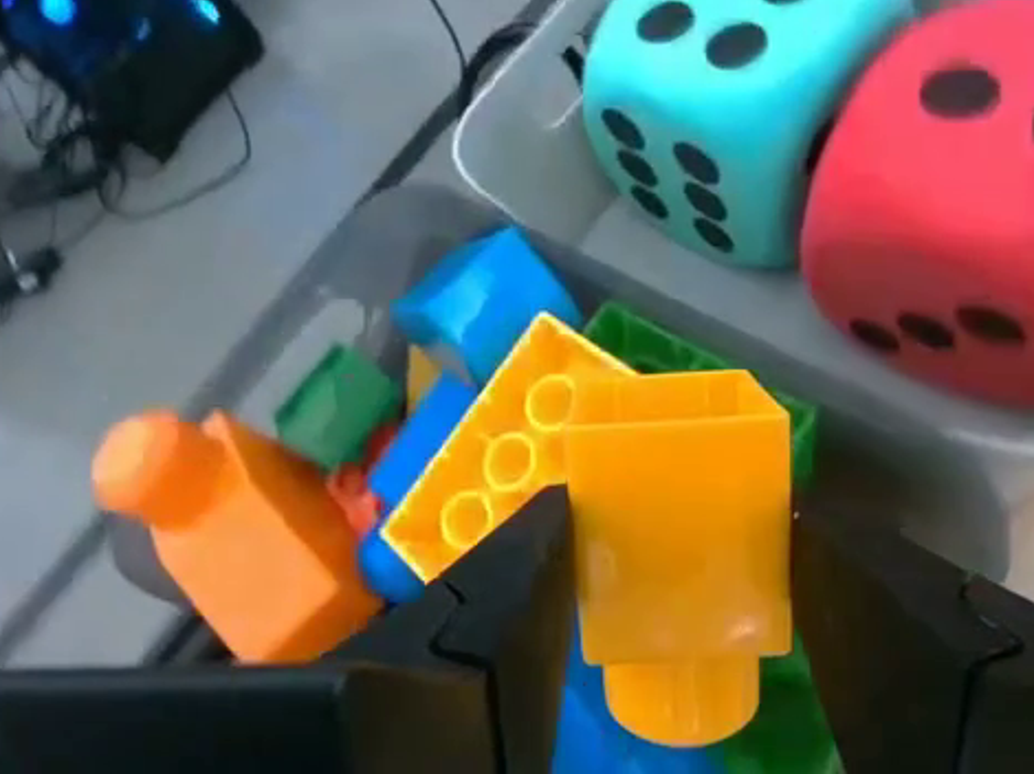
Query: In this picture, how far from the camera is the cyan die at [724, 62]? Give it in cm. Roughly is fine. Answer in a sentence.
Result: It's about 19 centimeters away.
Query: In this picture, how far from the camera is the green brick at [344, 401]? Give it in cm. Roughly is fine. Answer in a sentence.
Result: It's about 21 centimeters away.
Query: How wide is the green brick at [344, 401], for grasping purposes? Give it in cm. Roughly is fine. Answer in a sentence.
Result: That'd be about 3 centimeters.
